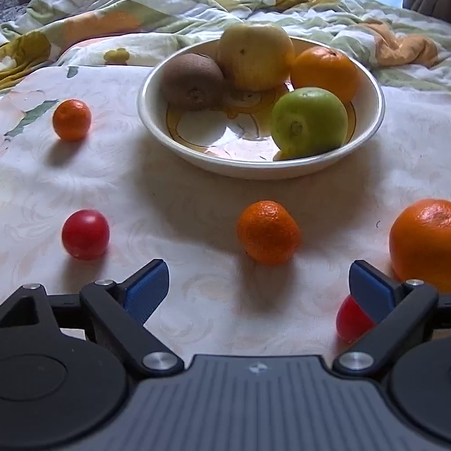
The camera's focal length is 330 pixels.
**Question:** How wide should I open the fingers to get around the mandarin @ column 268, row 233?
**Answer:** Maybe 3.7 centimetres.

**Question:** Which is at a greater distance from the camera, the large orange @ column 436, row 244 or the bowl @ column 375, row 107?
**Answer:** My answer is the bowl.

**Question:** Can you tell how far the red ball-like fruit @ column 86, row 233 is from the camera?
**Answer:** The red ball-like fruit @ column 86, row 233 sits about 17.7 centimetres away.

